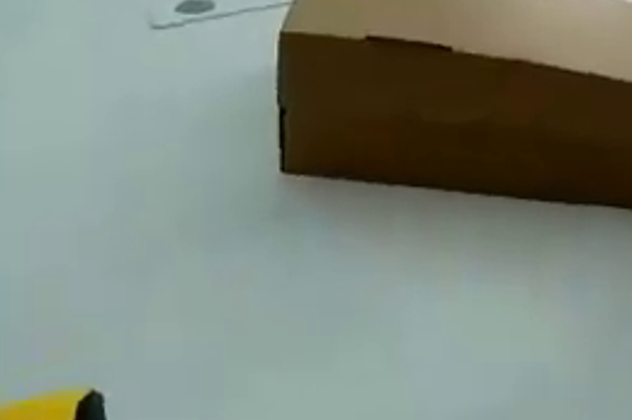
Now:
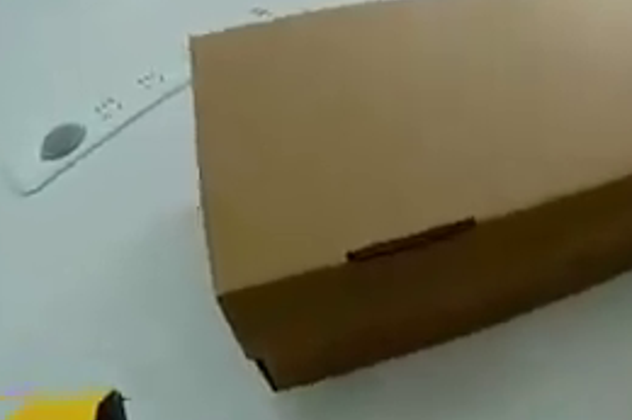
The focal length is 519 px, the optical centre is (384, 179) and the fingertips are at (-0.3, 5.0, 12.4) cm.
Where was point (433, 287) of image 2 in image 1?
[418, 100]
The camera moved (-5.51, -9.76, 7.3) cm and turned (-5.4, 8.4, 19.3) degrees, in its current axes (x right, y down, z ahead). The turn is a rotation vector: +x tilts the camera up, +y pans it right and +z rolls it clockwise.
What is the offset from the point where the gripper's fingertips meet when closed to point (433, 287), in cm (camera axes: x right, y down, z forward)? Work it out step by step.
Same point in image 1: (418, 100)
Lens distortion: small
Without the rotation = (418, 100) rotated by (5.4, -8.4, -19.3) degrees = (306, 55)
Disparity in y = 55 - 287 = -232 px
Pixels from centre = 55 - 179 = -124 px
Depth = (focal length * move down - pixels from centre * move ahead) / disparity = (519 * (-9.76) - (-124) * 7.3) / (-232) = (-5065.44 - (-905.2)) / (-232) = -4160.24 / (-232) = 17.9 cm
Right of the camera = (x - centre x) * depth / focal length = (433 - 384) * 17.9 / 519 = 1.7 cm
Down from the camera = (y - centre y) * depth / focal length = (287 - 179) * 17.9 / 519 = 3.7 cm
Offset = (right, down, depth) - fingertips = (1.7, 3.7, 17.9) - (-0.3, 5.0, 12.4) = (2.0, -1.3, 5.5) cm
Between the fingers? no
